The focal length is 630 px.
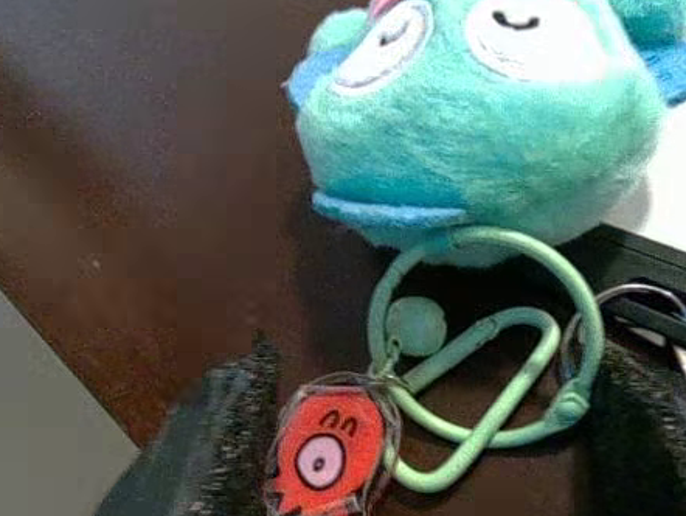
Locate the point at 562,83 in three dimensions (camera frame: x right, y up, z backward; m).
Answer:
(0.032, 0.025, -0.092)

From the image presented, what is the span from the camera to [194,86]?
18.4cm

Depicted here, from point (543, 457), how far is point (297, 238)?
74 millimetres

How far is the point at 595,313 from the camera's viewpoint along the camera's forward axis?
93 mm

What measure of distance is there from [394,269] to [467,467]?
0.035 meters

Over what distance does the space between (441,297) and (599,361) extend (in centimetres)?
3.5

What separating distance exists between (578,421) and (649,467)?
2.0 cm

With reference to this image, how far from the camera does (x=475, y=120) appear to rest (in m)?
0.095

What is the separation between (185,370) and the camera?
0.452ft

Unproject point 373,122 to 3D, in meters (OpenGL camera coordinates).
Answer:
(0.005, 0.022, -0.102)

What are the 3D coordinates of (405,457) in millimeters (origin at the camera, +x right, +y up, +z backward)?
(11, -34, -106)

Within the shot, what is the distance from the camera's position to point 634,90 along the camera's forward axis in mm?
91

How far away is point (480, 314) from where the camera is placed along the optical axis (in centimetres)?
11.5

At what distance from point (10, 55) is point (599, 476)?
0.221 metres

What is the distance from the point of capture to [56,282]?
0.161m

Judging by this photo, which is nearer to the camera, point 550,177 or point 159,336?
point 550,177

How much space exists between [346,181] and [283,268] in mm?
42

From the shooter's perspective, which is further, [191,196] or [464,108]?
[191,196]

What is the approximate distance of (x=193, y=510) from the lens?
72 millimetres

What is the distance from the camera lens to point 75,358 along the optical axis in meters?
0.147

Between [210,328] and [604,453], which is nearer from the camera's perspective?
[604,453]
